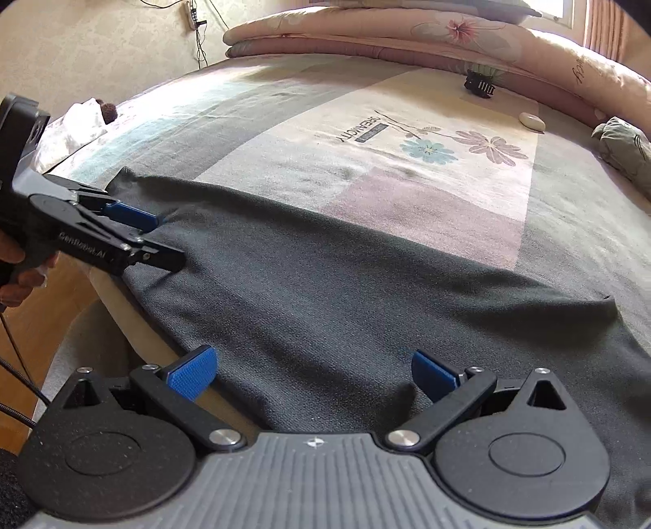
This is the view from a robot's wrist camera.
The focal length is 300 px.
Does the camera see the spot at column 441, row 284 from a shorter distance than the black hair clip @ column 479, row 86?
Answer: Yes
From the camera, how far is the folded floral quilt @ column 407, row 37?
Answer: 62.6 cm
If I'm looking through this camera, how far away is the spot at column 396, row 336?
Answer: 17.2 cm
